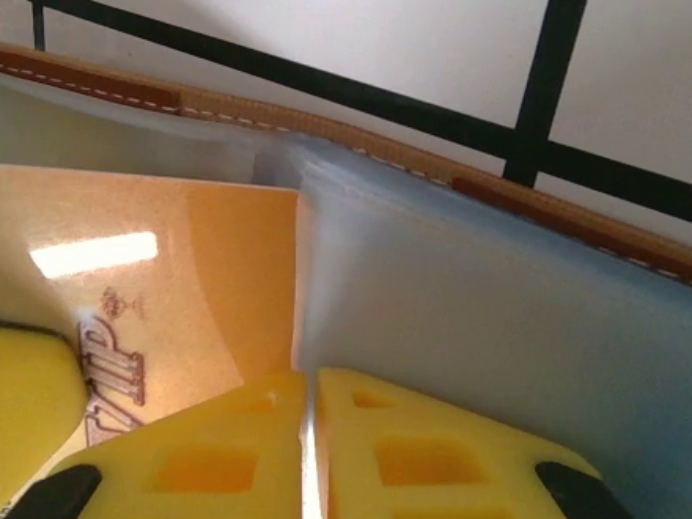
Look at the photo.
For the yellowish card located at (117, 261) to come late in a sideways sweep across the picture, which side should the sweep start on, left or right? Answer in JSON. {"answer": "right"}
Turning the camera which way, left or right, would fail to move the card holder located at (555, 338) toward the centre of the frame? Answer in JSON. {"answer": "left"}
